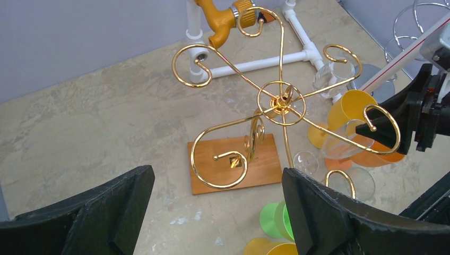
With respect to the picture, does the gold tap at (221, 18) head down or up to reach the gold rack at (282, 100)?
down
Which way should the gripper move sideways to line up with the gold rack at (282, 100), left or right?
right
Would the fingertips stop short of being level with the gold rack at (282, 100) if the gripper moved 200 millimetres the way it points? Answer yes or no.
no
